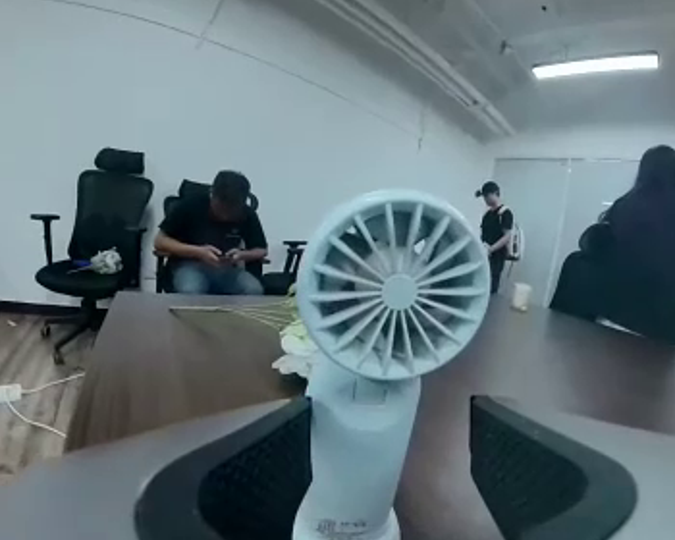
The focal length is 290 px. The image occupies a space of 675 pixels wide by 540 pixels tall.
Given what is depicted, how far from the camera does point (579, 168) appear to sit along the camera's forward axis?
2721 mm

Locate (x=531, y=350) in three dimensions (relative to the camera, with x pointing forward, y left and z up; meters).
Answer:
(0.433, -0.336, -0.146)

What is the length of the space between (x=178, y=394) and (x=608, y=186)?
160.50 inches

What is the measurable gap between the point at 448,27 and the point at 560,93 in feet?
5.880

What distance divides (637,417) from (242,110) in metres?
2.642

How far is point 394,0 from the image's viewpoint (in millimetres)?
2368

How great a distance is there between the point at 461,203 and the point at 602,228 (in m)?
3.129

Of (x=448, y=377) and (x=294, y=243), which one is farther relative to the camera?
(x=294, y=243)

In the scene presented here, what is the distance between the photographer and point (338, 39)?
2.378m

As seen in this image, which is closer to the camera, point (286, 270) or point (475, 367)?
point (475, 367)

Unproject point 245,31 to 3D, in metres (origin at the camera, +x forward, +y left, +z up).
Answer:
(1.962, 0.816, 1.906)

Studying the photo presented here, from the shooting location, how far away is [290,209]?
8.314 ft

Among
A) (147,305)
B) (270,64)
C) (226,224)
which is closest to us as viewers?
(147,305)

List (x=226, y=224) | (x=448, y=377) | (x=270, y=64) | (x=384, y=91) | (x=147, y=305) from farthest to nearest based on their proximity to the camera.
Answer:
(x=384, y=91) → (x=270, y=64) → (x=226, y=224) → (x=147, y=305) → (x=448, y=377)

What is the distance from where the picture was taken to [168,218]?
147.2 centimetres

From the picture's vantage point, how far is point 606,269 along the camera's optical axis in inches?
33.07

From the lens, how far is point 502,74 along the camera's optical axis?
2.994 meters

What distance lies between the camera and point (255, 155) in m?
2.272

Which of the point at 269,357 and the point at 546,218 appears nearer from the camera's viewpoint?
the point at 269,357

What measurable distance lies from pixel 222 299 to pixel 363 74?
9.710 ft

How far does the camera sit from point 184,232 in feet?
4.930

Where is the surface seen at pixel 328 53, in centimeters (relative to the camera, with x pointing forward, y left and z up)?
(236.6, 14.8, 202.5)

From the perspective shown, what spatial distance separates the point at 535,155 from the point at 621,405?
4.136 meters
